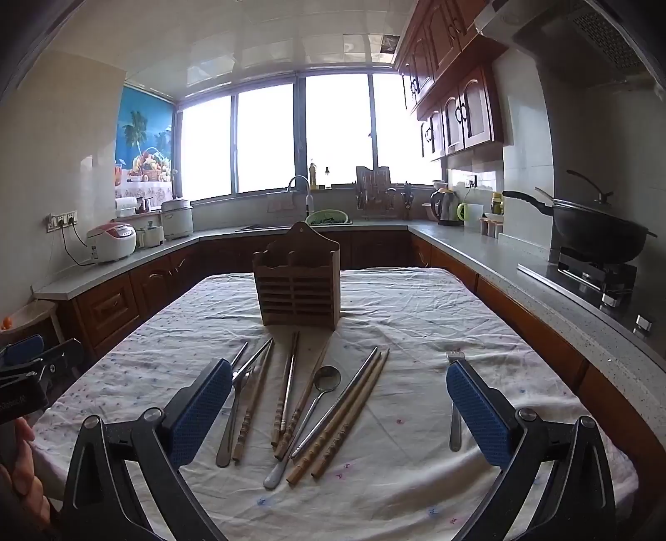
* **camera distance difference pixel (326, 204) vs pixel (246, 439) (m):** 1.75
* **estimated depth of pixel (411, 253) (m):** 1.49
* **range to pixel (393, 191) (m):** 1.77
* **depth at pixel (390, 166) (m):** 2.02
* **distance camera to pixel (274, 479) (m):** 0.17
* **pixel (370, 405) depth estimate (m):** 0.25
